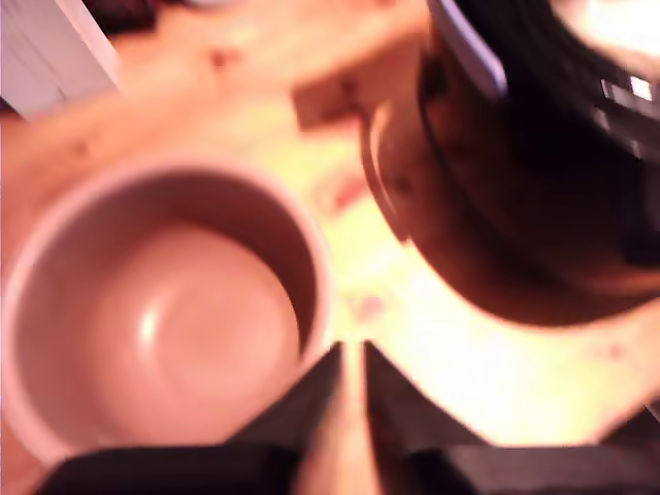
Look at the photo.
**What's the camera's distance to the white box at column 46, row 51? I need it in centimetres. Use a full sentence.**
Relative to the camera, the white box at column 46, row 51 sits at a depth of 37.5 cm.

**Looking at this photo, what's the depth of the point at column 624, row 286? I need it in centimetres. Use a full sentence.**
In this image, the depth of the point at column 624, row 286 is roughly 29.1 cm.

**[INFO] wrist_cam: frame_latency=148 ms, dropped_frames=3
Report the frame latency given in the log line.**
148 ms

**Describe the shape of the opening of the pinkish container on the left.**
Its opening is round.

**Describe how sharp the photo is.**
Blurry and out of focus

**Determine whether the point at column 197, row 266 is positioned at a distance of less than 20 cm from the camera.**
nope

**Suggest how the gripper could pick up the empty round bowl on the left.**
Pinch its rim with one finger inside and one outside, then lift it straight up.

